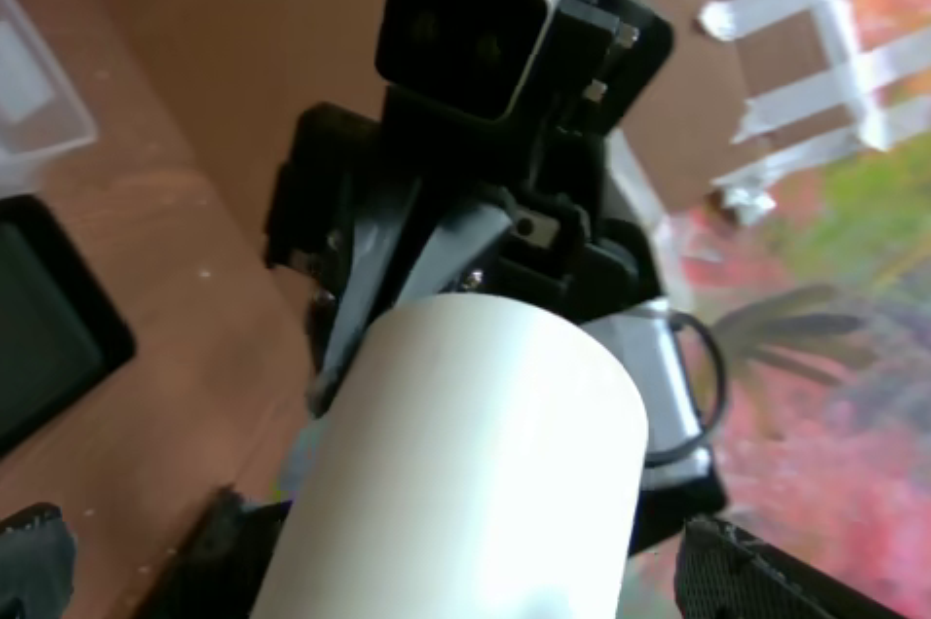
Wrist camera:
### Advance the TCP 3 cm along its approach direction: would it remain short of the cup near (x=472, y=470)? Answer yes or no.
no

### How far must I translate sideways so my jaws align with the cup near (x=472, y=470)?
I'd say 0.018 m right.

